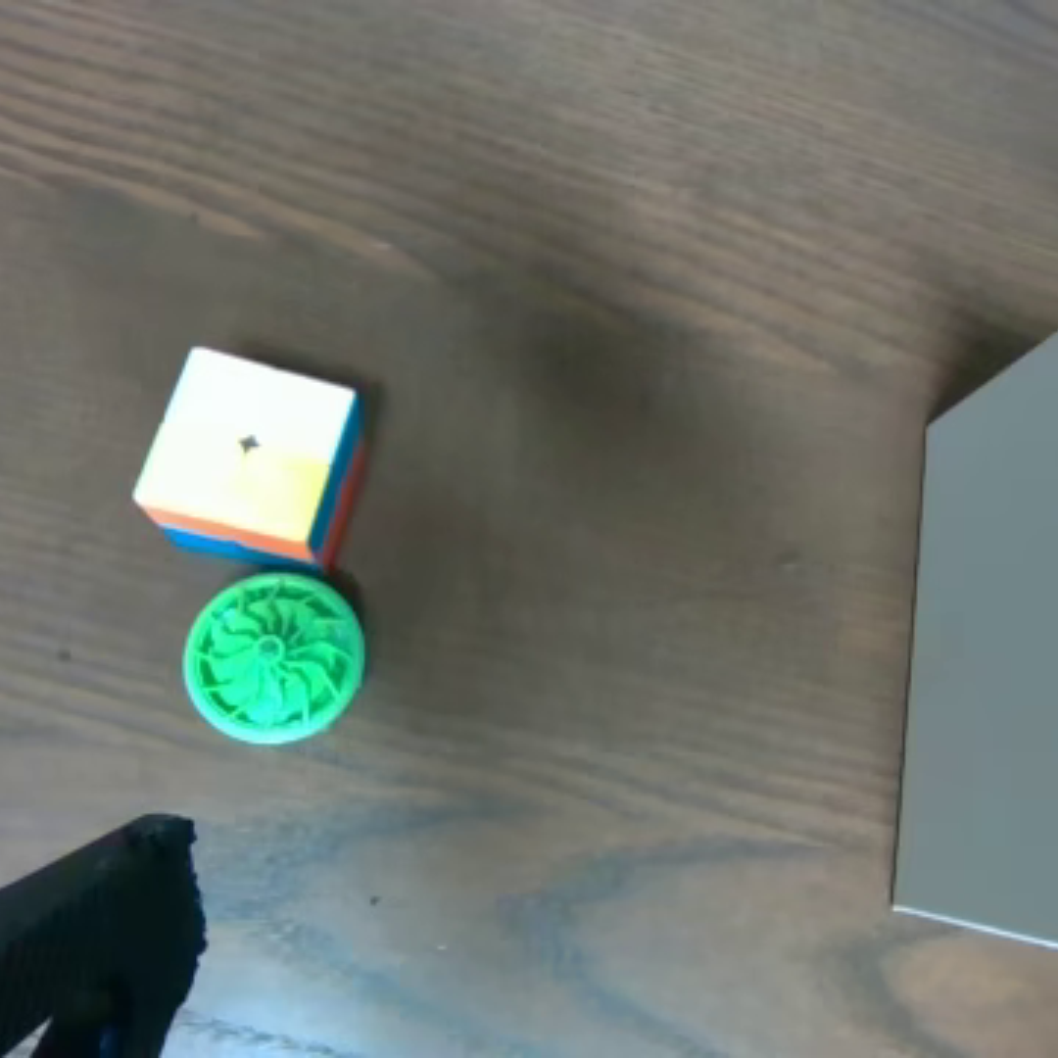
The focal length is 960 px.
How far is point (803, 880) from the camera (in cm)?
33.0
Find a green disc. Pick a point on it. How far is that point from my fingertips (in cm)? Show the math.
Where the fingertips would meet: pixel (633, 867), depth ≈ 9.5 cm
Green disc: pixel (271, 648), depth ≈ 28.6 cm
Forward = object depth - fingertip depth = 28.6 - 9.5 = 19.1 cm
Right of the fingertips ≈ -11.1 cm
Down from the fingertips ≈ 0.2 cm
Straight-line distance = √(forward² + right² + down²) = √(19.1² + (-11.1)² + 0.2²) = 22.1 cm
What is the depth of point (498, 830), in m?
0.311
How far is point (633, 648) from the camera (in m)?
0.337
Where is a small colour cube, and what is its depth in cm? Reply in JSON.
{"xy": [254, 465], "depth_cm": 27.4}
